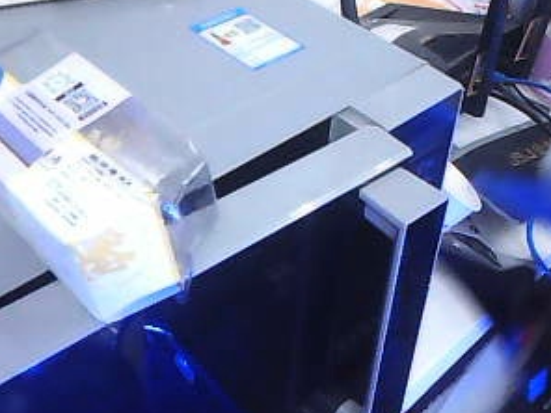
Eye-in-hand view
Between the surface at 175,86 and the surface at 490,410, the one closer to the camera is the surface at 175,86.
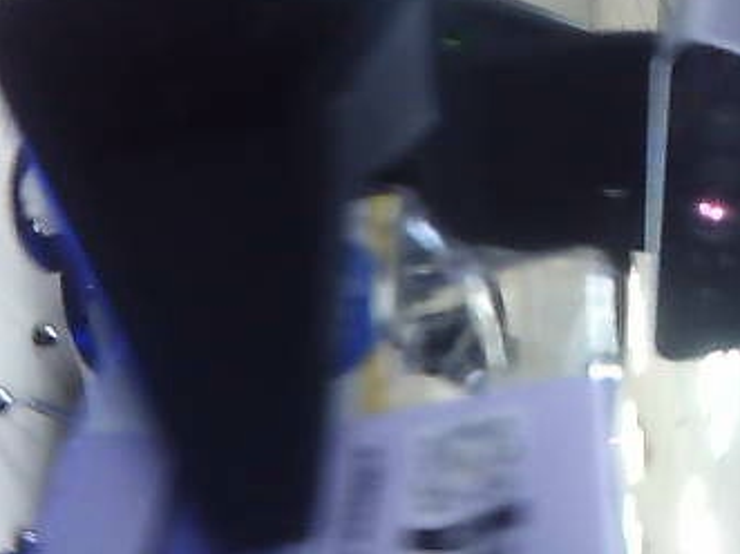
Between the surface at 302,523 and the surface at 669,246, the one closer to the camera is the surface at 302,523.
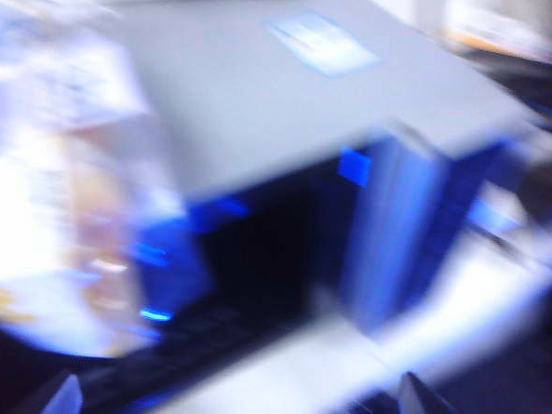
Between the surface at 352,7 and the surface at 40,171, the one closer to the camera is the surface at 40,171.
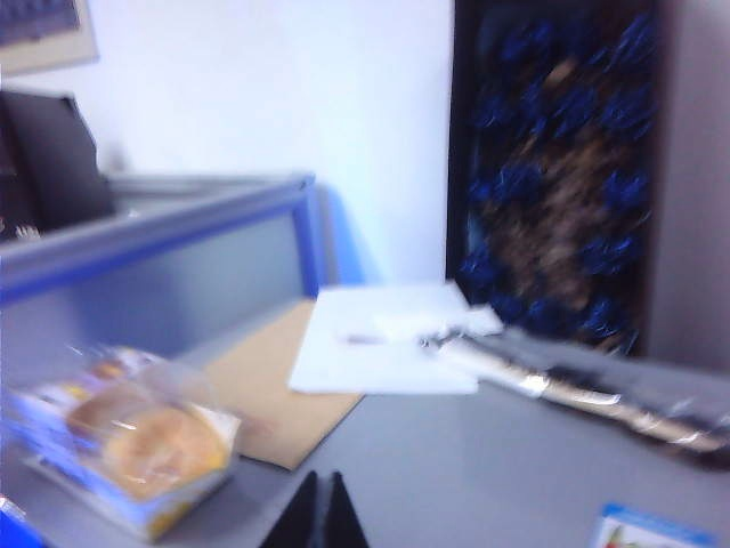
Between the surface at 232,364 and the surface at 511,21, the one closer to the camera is the surface at 232,364.
